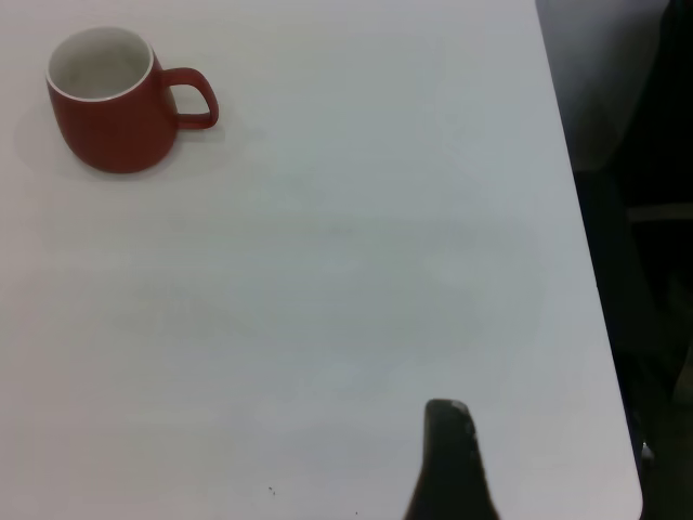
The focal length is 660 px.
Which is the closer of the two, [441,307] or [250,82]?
[441,307]

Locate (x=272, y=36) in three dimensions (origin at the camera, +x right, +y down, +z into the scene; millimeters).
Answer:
(-66, -223, 643)

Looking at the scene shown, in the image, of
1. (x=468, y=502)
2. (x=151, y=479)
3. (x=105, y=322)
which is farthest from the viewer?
(x=105, y=322)

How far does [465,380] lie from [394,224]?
0.465 feet

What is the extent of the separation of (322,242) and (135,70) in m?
0.21

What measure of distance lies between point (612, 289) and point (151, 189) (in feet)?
2.03

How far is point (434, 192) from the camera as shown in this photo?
565 mm

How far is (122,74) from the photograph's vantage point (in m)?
0.56

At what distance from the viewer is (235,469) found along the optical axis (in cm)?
44.4

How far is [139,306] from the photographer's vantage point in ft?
1.63

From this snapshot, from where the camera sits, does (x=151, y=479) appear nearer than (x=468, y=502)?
No

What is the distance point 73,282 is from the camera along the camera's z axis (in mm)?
503

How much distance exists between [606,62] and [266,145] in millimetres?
730

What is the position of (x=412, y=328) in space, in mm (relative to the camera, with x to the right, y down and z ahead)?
(54, 48, 502)

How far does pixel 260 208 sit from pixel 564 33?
704mm

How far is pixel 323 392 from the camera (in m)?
0.47

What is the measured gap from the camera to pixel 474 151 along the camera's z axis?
0.59 meters

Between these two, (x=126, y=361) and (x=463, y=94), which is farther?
(x=463, y=94)

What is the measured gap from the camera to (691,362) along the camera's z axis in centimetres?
98.2

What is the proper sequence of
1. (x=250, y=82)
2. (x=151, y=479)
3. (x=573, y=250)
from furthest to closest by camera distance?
(x=250, y=82)
(x=573, y=250)
(x=151, y=479)

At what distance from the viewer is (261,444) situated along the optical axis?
0.45m

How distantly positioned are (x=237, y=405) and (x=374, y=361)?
104 millimetres

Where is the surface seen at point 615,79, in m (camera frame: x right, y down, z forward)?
(0.455, -0.308, 1.101)
